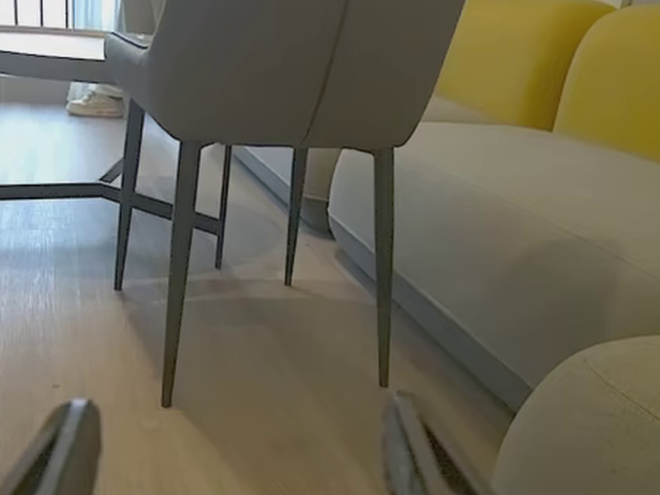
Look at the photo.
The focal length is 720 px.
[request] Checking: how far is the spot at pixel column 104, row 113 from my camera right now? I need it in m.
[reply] 3.218
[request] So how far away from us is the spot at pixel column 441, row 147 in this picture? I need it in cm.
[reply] 148.3
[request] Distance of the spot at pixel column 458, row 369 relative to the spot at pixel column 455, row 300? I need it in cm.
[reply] 14.0
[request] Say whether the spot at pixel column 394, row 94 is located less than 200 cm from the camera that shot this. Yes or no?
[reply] yes
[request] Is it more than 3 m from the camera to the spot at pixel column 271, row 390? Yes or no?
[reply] no
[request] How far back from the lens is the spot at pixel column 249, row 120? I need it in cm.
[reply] 101.2
